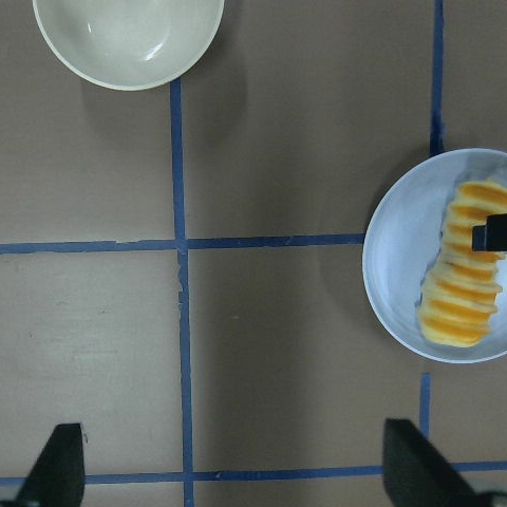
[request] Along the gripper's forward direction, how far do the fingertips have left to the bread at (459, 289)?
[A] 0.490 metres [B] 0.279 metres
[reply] [B]
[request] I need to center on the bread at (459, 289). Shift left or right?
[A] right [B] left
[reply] [A]
